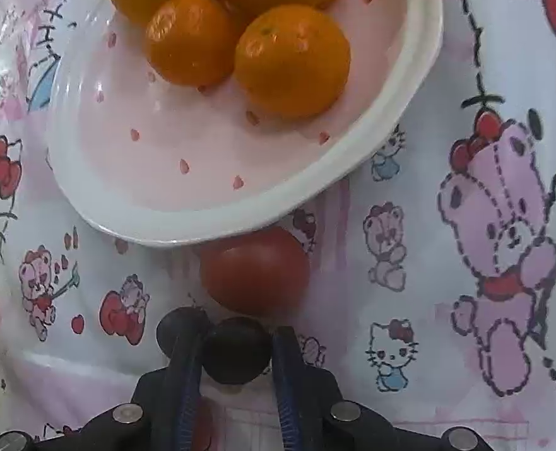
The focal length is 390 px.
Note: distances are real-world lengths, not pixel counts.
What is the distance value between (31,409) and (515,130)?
0.874ft

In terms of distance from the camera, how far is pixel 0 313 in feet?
0.627

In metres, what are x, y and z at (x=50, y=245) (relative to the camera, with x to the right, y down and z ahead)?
(-0.126, 0.010, 0.190)

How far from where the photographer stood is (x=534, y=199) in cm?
10.0

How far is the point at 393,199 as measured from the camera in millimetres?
124

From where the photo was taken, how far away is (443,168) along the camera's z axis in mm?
115

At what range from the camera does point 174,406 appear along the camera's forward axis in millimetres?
77

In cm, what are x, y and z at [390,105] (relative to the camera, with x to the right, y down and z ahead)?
(3.4, -3.6, 11.0)

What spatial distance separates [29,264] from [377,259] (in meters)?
0.189

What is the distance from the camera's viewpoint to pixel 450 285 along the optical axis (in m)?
0.110

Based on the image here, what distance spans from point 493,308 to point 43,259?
8.46 inches

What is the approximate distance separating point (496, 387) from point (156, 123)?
18.1 centimetres

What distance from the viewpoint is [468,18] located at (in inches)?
4.36

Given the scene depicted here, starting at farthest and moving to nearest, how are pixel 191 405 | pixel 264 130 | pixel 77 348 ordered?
pixel 77 348 > pixel 264 130 > pixel 191 405

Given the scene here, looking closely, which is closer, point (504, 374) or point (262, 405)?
point (504, 374)

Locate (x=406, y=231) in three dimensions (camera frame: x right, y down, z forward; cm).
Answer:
(4.1, 0.2, 11.9)

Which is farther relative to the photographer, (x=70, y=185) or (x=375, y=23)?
(x=70, y=185)

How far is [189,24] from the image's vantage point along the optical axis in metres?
0.140

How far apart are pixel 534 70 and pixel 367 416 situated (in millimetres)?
115

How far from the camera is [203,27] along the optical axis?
141mm

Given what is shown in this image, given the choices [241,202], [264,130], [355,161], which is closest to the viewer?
[355,161]

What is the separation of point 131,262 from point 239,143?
7.4 centimetres
